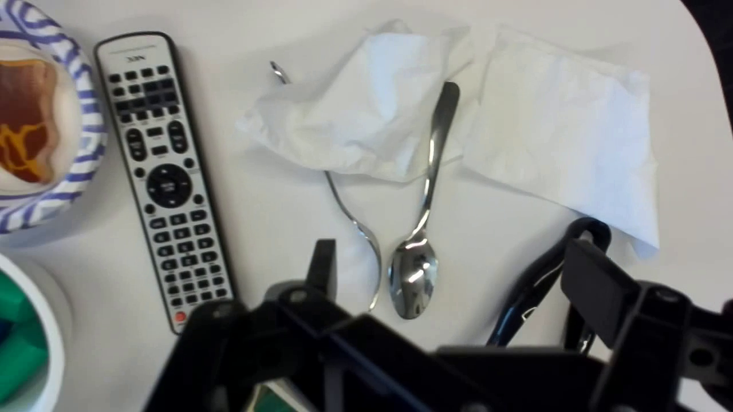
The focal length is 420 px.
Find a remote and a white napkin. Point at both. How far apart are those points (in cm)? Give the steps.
Remote: at (136, 55), depth ≈ 27.1 cm
White napkin: at (558, 143), depth ≈ 32.7 cm
Gap across the image ≈ 30.2 cm
Depth gap = 32.7 - 27.1 = 5.6 cm
Total distance = √(gap across the image² + depth gap²) = √(30.2² + 5.6²) = 30.7 cm
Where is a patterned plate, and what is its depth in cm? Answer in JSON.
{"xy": [29, 27], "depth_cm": 25.2}
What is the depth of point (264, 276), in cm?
32.0
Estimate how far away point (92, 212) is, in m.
0.300
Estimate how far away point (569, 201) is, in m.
0.333
